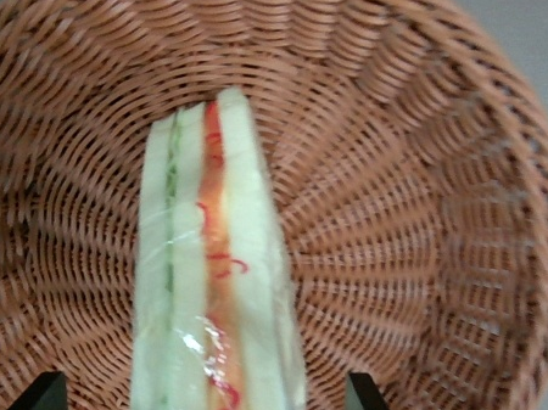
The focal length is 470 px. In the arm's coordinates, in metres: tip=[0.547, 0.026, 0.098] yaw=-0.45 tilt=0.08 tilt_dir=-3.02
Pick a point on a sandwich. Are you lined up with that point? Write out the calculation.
Sandwich: at (212, 319)
Where the gripper would land: (210, 378)
Offset right in the image ~ 0.001 m
Offset up in the image ~ 0.025 m
Image right, in the arm's axes = (cos(yaw), sin(yaw)) = (cos(-0.45), sin(-0.45)) = (0.900, -0.435)
Image up, in the arm's axes = (-sin(yaw), cos(yaw)) = (0.435, 0.900)
Move = offset right * image right + offset up * image up = 0.001 * (0.900, -0.435) + 0.025 * (0.435, 0.900) = (0.012, 0.022) m
Goal = tip + move = (0.547, 0.026) + (0.012, 0.022) = (0.559, 0.048) m
Distance to move = sqrt(0.012**2 + 0.022**2) = 0.025 m
Lined up (within 0.02 m)? 0.025 >= 0.02, so no
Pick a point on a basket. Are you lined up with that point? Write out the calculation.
Basket: at (437, 173)
Where the gripper would land: (210, 378)
Offset right in the image ~ 0.098 m
Offset up in the image ~ 0.063 m
Image right, in the arm's axes = (cos(yaw), sin(yaw)) = (cos(-0.45), sin(-0.45)) = (0.900, -0.435)
Image up, in the arm's axes = (-sin(yaw), cos(yaw)) = (0.435, 0.900)
Move = offset right * image right + offset up * image up = 0.098 * (0.900, -0.435) + 0.063 * (0.435, 0.900) = (0.116, 0.014) m
Goal = tip + move = (0.547, 0.026) + (0.116, 0.014) = (0.663, 0.040) m
Distance to move = sqrt(0.116**2 + 0.014**2) = 0.117 m
Lined up (within 0.02 m)? 0.117 >= 0.02, so no
